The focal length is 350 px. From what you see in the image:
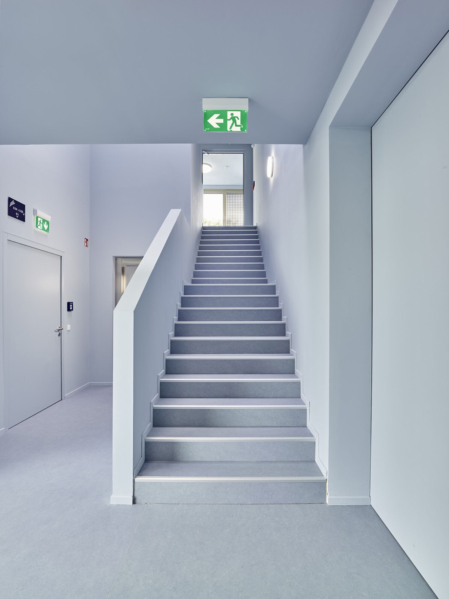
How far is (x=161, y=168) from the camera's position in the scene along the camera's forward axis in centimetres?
581

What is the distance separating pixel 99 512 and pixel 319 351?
180 cm

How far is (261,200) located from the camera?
6477 mm

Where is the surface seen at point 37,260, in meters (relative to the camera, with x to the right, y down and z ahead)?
(-2.29, -0.48, 4.29)

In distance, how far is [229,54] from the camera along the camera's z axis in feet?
6.19

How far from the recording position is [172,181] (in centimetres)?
581

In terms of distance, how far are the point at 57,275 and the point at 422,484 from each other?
4.63 m

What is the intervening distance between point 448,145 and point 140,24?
154 centimetres

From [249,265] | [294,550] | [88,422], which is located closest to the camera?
[294,550]

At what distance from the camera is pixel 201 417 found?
114 inches

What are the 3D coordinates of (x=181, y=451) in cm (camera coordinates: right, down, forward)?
(-32, 114, 262)

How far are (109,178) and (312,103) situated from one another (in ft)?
13.9

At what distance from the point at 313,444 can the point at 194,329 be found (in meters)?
1.84

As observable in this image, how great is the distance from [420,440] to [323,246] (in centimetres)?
131

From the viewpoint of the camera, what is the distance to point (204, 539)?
1972mm

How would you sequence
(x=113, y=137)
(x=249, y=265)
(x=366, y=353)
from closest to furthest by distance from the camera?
1. (x=366, y=353)
2. (x=113, y=137)
3. (x=249, y=265)

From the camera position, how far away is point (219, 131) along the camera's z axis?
2.39m

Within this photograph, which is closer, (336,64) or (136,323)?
(336,64)

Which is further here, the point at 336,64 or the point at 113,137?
the point at 113,137

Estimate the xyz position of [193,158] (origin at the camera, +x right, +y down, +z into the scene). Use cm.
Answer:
(-55, -250, 622)

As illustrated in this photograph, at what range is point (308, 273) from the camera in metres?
2.84

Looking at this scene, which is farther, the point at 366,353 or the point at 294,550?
the point at 366,353

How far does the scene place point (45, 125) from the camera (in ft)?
8.59
